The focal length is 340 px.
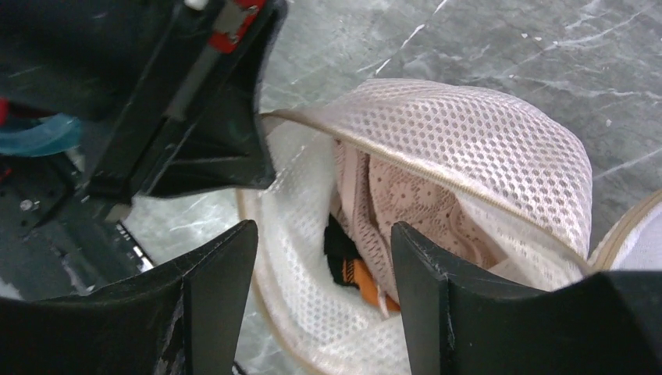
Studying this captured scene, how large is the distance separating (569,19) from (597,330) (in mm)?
315

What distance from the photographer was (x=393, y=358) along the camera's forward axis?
0.181 metres

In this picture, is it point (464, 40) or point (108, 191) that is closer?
point (108, 191)

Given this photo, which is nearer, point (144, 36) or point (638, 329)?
point (638, 329)

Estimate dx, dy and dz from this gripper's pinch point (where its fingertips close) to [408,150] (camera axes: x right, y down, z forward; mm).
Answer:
(38, -35, 2)

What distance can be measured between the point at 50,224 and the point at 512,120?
1.320 ft

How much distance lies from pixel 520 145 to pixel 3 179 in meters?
0.450

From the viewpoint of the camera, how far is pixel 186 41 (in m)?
0.091

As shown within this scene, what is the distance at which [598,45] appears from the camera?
261mm

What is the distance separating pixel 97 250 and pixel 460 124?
1.097ft

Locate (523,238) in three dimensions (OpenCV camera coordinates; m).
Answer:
(0.083, 0.023, 0.149)

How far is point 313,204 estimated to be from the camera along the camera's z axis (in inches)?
8.32

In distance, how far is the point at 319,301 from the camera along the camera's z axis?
200mm

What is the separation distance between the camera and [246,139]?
0.165m

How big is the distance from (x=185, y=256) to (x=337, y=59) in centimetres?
23.9

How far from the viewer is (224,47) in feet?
0.322

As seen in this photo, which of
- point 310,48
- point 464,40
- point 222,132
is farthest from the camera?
point 310,48

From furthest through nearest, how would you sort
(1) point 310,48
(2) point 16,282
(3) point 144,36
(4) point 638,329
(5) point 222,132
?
(2) point 16,282, (1) point 310,48, (5) point 222,132, (3) point 144,36, (4) point 638,329

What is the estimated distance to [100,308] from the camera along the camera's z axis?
5.3cm

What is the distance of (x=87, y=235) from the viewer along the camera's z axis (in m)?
0.318

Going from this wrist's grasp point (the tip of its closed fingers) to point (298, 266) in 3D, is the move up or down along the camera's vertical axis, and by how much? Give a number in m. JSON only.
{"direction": "down", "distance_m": 0.030}

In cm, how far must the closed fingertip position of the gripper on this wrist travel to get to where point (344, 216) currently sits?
7.0

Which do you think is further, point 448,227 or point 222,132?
point 448,227

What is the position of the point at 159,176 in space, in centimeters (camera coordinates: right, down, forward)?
(-7.2, -0.4, 13.7)

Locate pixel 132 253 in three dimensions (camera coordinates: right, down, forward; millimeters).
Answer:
(-189, 62, 310)

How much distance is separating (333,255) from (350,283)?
21 mm

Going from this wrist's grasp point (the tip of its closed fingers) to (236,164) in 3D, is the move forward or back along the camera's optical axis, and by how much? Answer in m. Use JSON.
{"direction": "forward", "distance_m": 0.027}
